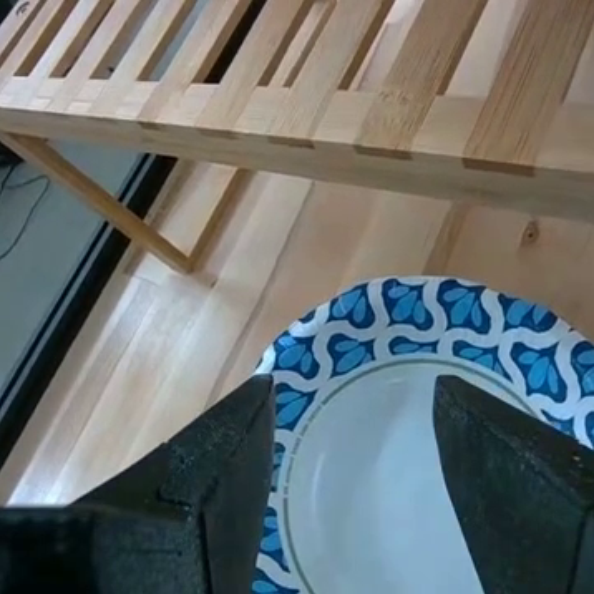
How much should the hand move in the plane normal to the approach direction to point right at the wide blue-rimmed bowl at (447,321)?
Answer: Right 5.3 centimeters and down 3.5 centimeters.
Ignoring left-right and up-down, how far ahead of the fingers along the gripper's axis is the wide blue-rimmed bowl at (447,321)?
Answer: 12.9 centimeters.
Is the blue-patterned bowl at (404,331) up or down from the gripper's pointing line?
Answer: Down.
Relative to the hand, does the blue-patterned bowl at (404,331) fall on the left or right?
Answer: Right.
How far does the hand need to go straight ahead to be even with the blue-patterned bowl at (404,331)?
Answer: 13.9 centimeters.
